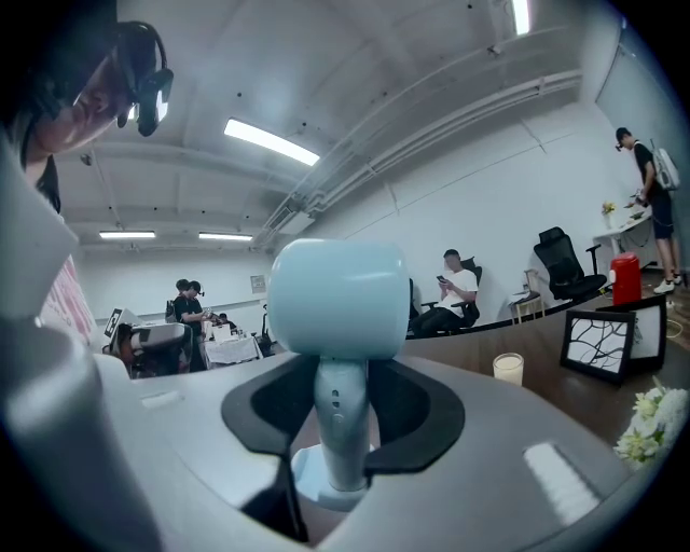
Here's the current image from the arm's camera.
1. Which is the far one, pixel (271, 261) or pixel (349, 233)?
pixel (271, 261)
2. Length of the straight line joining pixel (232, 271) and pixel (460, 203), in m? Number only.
5.59
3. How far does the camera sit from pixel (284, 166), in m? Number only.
2.69
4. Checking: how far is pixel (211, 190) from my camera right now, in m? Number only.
2.45
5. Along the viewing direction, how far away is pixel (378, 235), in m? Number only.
2.84
